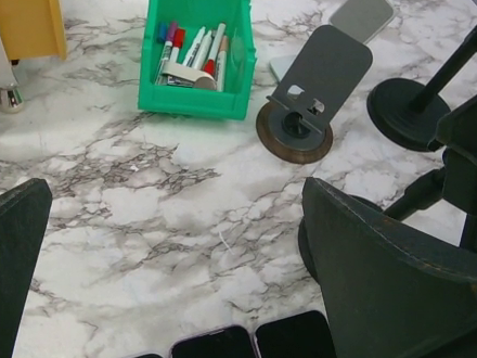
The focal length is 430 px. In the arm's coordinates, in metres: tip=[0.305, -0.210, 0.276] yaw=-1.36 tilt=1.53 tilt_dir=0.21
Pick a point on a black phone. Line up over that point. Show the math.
Black phone: at (294, 345)
Spot straight below the gripper: (138, 345)
Gap right in the image ≈ 0.132 m
Gap up in the image ≈ 0.001 m
Image right, in the arm's axes = (cos(yaw), sin(yaw)) = (cos(-1.36), sin(-1.36)) = (0.209, -0.978)
Image up, in the arm's axes = (-sin(yaw), cos(yaw)) = (0.978, 0.209)
Move = gap right · image right + gap up · image up = 0.132 · (0.209, -0.978) + 0.001 · (0.978, 0.209) = (0.029, -0.129) m
Goal = tip + move = (0.305, -0.210) + (0.029, -0.129) = (0.334, -0.339) m
Distance to move = √(0.029² + (-0.129)²) = 0.132 m
Lined up before the move (within 0.02 m)? 0.132 ≥ 0.02, so no
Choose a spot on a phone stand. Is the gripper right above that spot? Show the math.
Phone stand: at (337, 53)
Spot straight below the gripper: (138, 345)
Gap right in the image ≈ 0.173 m
Gap up in the image ≈ 0.249 m
Image right, in the arm's axes = (cos(yaw), sin(yaw)) = (cos(-1.36), sin(-1.36)) = (0.209, -0.978)
Image up, in the arm's axes = (-sin(yaw), cos(yaw)) = (0.978, 0.209)
Move = gap right · image right + gap up · image up = 0.173 · (0.209, -0.978) + 0.249 · (0.978, 0.209) = (0.280, -0.117) m
Goal = tip + move = (0.305, -0.210) + (0.280, -0.117) = (0.585, -0.327) m
Distance to move = √(0.280² + (-0.117)²) = 0.303 m
Lined up (within 0.02 m)? 0.303 ≥ 0.02, so no
